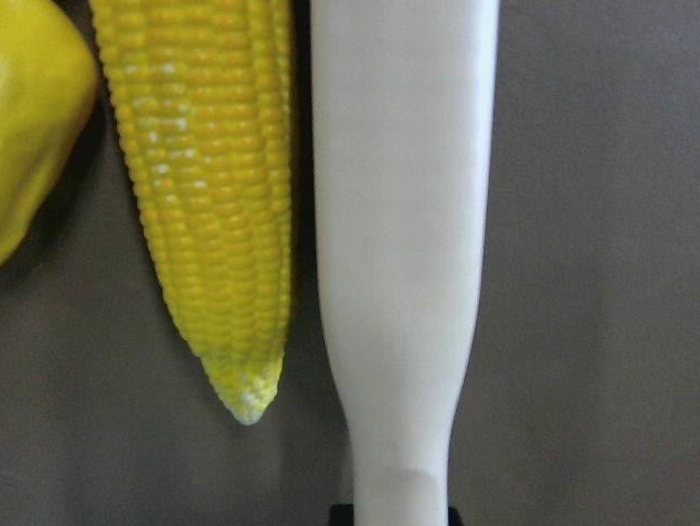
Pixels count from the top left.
Q: Would you say point (385, 139) lies more than 5 cm from where the camera is? Write 1 for yes and 0 for no.
A: 1
Q: Point to the corn cob.
A: (205, 196)
Q: Quick one: depth of point (607, 266)?
A: 19.1 cm
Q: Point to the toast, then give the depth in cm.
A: I can't tell, because I don't see any toast.
